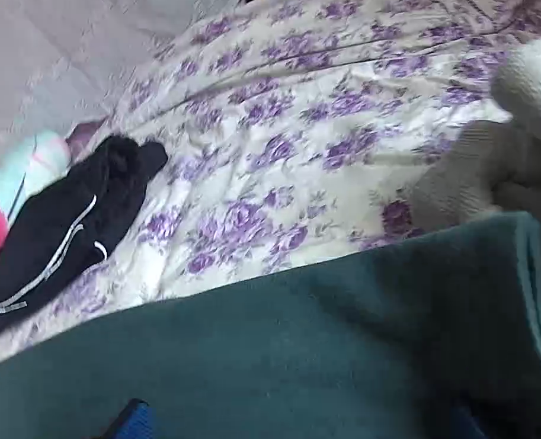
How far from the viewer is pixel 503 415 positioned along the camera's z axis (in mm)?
76

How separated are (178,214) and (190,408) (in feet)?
0.592

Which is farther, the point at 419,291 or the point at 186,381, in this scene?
the point at 186,381

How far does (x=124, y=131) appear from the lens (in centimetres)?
54.1

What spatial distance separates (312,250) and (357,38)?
0.322m

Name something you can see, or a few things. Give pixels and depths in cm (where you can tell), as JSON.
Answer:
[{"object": "black garment", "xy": [74, 228], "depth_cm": 28.8}, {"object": "green pants", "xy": [240, 346]}]

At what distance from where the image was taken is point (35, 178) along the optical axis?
0.599m

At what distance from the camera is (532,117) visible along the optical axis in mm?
94

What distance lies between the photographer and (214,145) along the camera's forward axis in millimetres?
373

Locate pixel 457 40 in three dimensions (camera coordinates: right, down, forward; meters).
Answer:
(0.191, -0.207, 0.327)

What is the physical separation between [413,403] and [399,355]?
1.7cm

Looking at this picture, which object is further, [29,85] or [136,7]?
[29,85]

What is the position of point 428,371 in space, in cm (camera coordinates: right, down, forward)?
(5.0, 4.6, 9.9)

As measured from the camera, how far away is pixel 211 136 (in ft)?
1.294

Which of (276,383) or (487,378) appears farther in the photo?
(276,383)

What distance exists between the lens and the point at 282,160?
27.2 cm

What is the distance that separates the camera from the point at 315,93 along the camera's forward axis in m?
0.349

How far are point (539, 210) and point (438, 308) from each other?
1.97 inches
